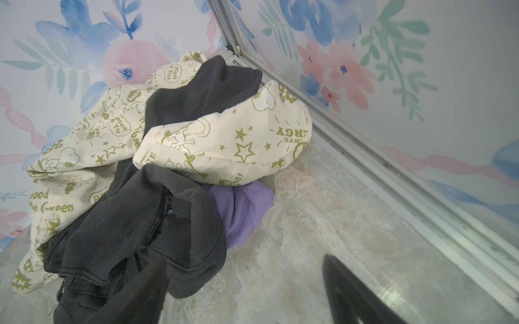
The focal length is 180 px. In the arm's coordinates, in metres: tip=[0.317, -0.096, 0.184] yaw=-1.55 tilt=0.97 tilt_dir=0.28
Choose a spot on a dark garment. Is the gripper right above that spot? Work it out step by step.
Dark garment: at (222, 84)
Spot straight below the gripper: (291, 260)
Error right in the image ~ -0.081 m
Error up in the image ~ 0.261 m
Image right, in the arm's axes = (cos(yaw), sin(yaw)) = (cos(-1.55), sin(-1.55)) = (0.021, -1.000)
Image up, in the arm's axes = (-sin(yaw), cos(yaw)) = (1.000, 0.021)
Move = error right * image right + error up * image up = -0.081 * (0.021, -1.000) + 0.261 * (1.000, 0.021) = (0.259, 0.086) m
New position = tip + move = (0.317, -0.096) + (0.259, 0.086) = (0.576, -0.010) m
Length of the move = sqrt(0.259**2 + 0.086**2) = 0.273 m
Lined up (within 0.02 m)? 0.273 >= 0.02, so no
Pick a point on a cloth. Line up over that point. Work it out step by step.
Cloth: at (231, 147)
Spot straight below the gripper: (291, 260)
Error right in the image ~ -0.045 m
Error up in the image ~ 0.115 m
Image right, in the arm's axes = (cos(yaw), sin(yaw)) = (cos(-1.55), sin(-1.55)) = (0.021, -1.000)
Image up, in the arm's axes = (-sin(yaw), cos(yaw)) = (1.000, 0.021)
Move = error right * image right + error up * image up = -0.045 * (0.021, -1.000) + 0.115 * (1.000, 0.021) = (0.114, 0.047) m
New position = tip + move = (0.317, -0.096) + (0.114, 0.047) = (0.431, -0.049) m
Length of the move = sqrt(0.114**2 + 0.047**2) = 0.123 m
Lined up already (within 0.02 m)? 0.123 >= 0.02, so no
